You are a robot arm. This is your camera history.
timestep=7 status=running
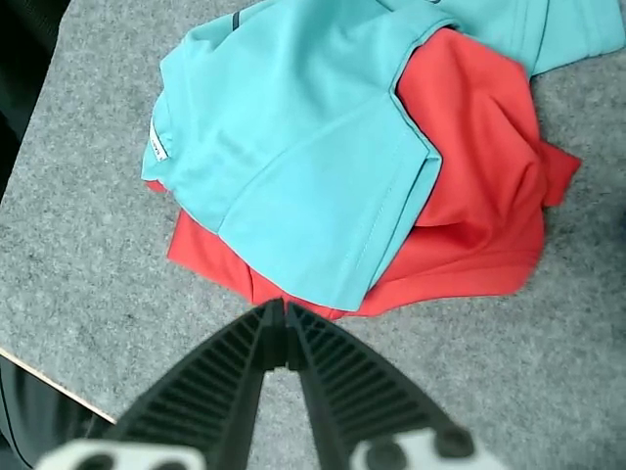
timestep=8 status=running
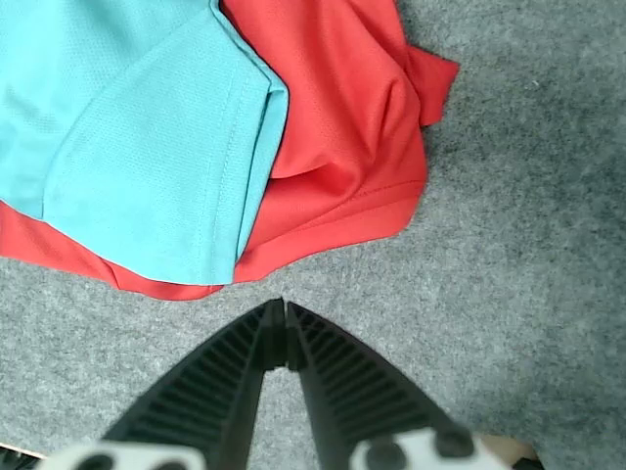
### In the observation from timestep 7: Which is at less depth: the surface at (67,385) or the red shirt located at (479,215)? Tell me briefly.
The red shirt located at (479,215), it seems.

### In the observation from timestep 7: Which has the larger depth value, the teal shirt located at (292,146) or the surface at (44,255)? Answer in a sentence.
The surface at (44,255) is further.

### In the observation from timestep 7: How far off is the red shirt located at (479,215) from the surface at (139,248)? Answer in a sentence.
It comes to 25.0cm.

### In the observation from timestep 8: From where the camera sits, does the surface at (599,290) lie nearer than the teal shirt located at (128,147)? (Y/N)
N

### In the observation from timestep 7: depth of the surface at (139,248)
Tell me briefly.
34.2cm, roughly.

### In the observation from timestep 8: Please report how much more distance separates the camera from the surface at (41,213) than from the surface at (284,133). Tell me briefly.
by 3.6cm

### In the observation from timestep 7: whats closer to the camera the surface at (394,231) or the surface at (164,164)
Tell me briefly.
Going with the surface at (394,231).

